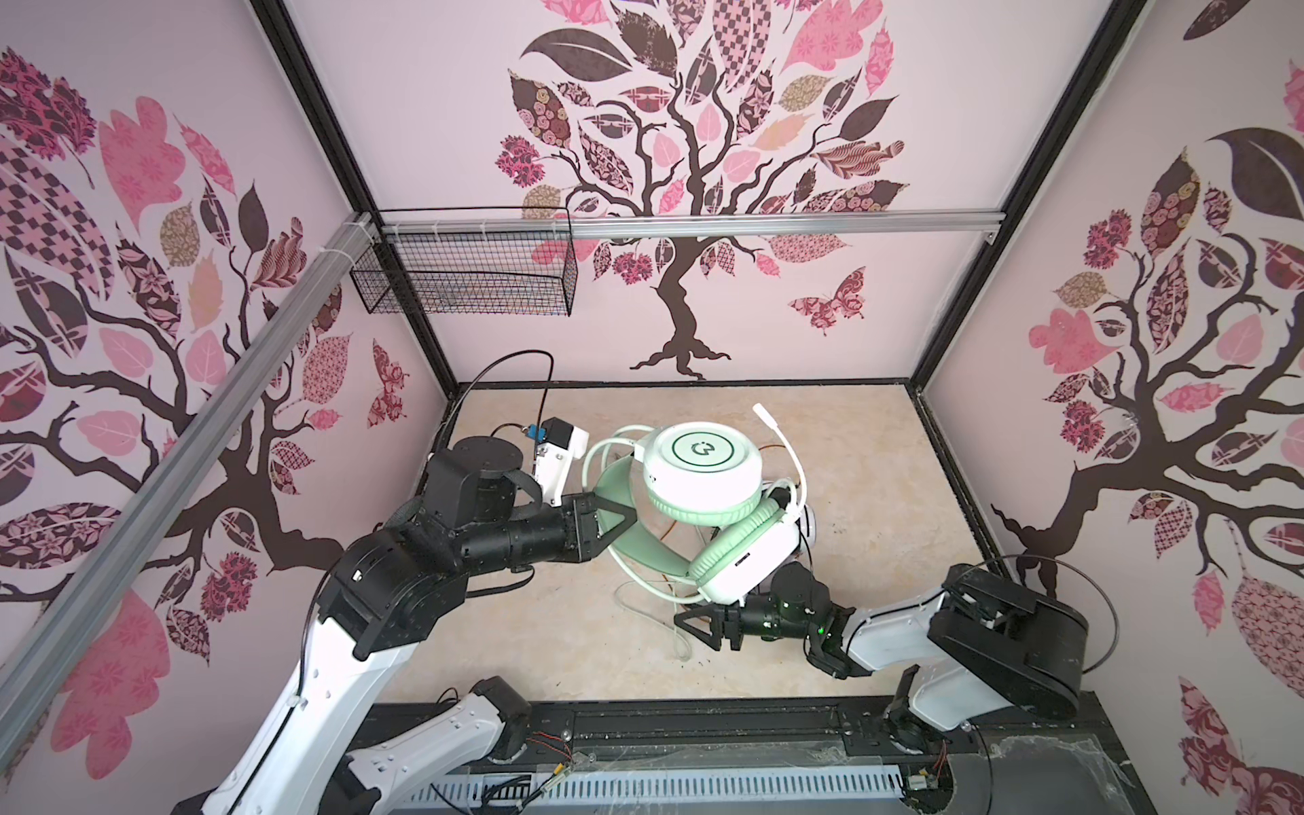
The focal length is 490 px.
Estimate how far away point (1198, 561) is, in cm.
62.7
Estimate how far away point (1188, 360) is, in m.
0.636
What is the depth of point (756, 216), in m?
0.947
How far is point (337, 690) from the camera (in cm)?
35.3
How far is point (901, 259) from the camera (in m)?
1.043
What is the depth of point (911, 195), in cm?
92.2
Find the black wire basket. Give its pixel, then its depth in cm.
(538, 276), 82.5 cm
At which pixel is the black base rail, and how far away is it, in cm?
(739, 735), 77.0 cm
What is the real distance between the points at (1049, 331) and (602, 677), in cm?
97.1
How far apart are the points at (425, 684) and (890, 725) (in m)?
0.728
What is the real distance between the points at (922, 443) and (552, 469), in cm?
93.4
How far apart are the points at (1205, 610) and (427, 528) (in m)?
0.921
